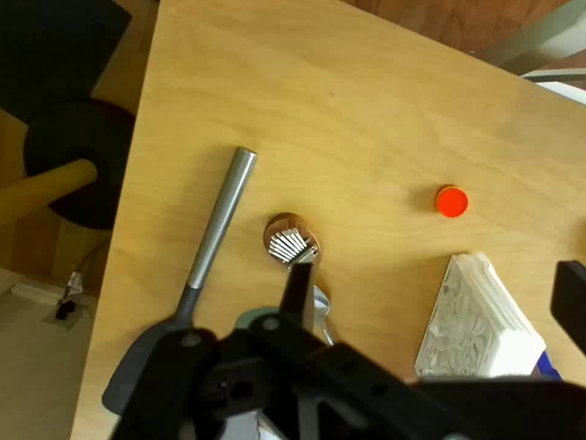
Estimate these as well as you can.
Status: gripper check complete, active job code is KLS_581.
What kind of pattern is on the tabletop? Wood grain
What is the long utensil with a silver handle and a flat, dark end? A spatula
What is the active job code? The active job code is KLS_581.
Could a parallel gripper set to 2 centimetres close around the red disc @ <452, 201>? No
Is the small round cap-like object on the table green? No, it's red-orange
